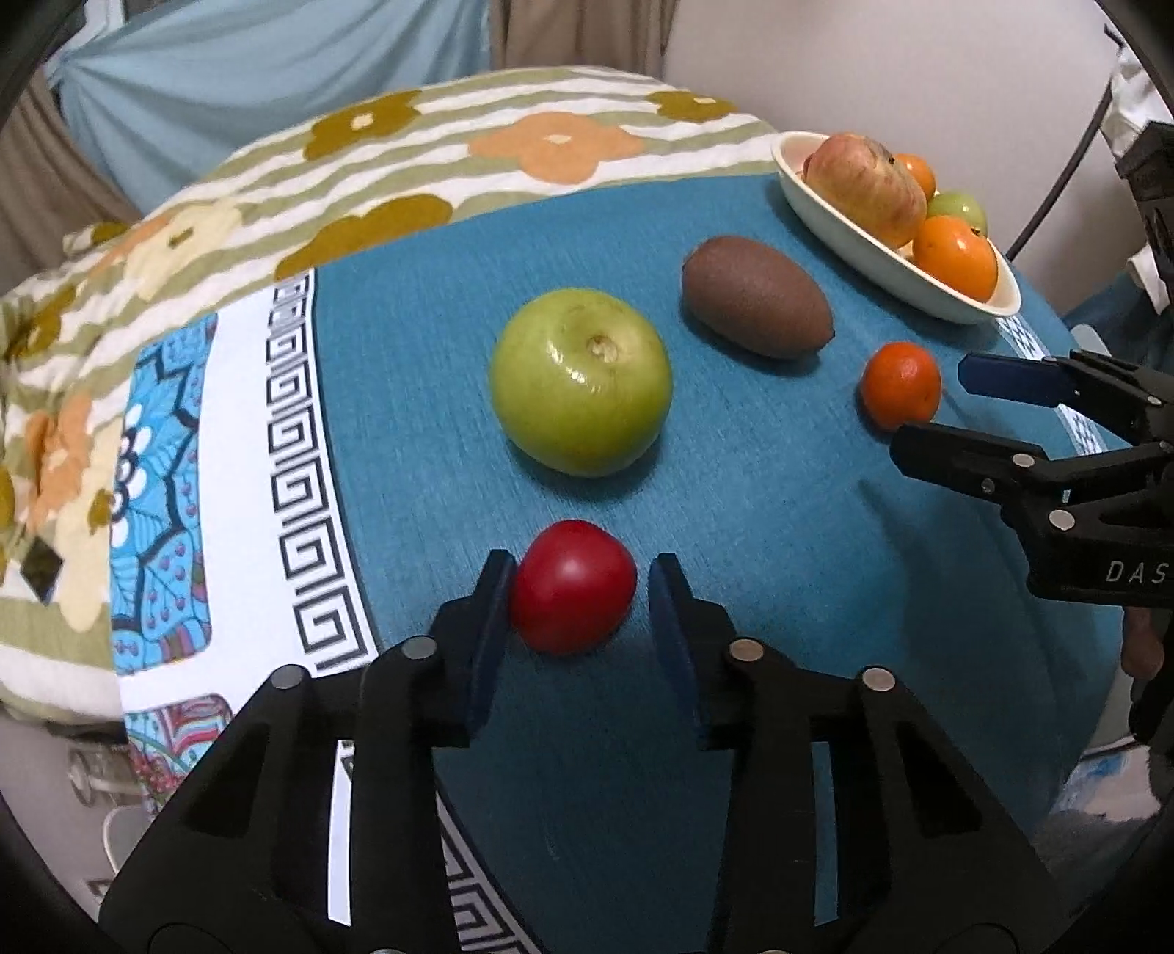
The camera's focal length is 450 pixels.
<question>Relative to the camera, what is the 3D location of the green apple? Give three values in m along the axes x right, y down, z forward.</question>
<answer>(0.000, -0.017, 0.108)</answer>
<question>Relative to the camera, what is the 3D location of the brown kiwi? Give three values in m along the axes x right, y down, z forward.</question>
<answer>(0.063, -0.056, 0.148)</answer>
